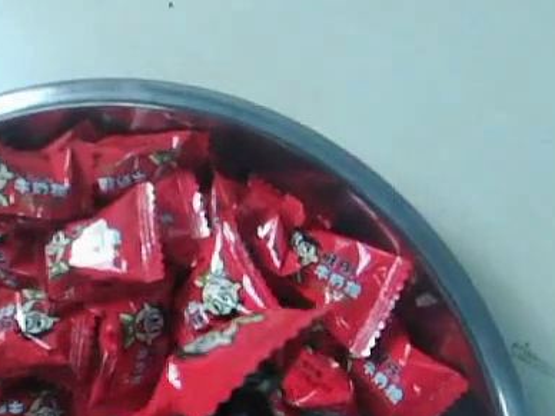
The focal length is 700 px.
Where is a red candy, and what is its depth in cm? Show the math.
Pixel: (405, 386)
Edge pixels: (369, 413), (430, 357)
Apparent span = sqrt((430 - 369)^2 + (413 - 357)^2) = 83 px
True span: about 2.4 cm
Depth = focal length * true span / apparent span = 700 * 2.4 / 83 = 20.2 cm
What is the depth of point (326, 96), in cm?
23.9
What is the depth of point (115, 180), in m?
0.207
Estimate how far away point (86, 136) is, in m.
0.212
